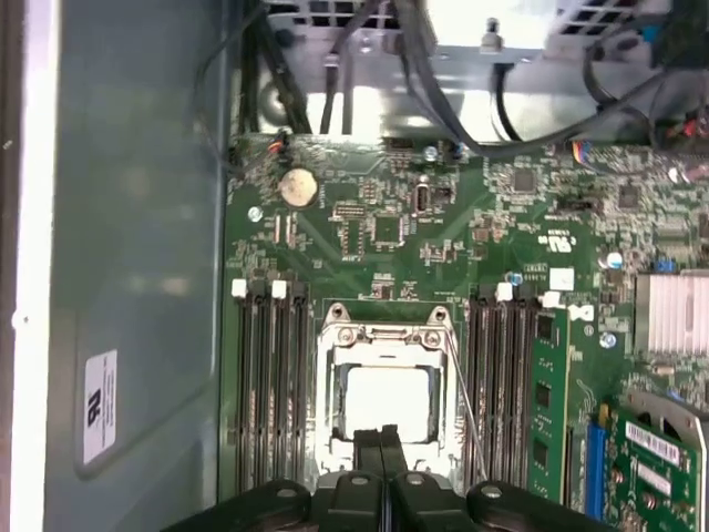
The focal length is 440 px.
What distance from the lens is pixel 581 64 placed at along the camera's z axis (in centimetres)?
25.2

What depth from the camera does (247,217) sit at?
0.787ft

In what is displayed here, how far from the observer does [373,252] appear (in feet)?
0.79

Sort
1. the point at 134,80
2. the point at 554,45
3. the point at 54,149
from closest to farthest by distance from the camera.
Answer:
the point at 54,149 < the point at 134,80 < the point at 554,45

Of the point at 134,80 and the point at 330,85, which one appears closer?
the point at 134,80

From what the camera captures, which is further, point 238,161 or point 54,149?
point 238,161

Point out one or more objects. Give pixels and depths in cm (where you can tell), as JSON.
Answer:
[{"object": "thin wire lever", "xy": [463, 389]}, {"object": "cover", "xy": [382, 353], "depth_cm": 23.2}, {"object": "socket", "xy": [324, 366], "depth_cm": 23.6}, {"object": "chip", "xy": [384, 400], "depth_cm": 23.1}]

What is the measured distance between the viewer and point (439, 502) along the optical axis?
0.10 m

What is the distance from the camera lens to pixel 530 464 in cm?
23.1

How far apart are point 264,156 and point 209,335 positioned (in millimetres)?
95

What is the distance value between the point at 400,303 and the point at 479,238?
55 millimetres

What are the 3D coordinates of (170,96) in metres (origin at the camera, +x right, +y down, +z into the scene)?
(-0.071, -0.067, 0.169)

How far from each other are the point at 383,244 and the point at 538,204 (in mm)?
88

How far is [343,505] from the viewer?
0.323ft

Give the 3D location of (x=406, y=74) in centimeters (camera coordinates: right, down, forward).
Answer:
(3.1, -11.3, 25.3)

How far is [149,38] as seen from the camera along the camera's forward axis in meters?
0.15

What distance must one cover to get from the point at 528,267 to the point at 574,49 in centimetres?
13.1

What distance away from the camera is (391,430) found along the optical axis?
15.5 centimetres
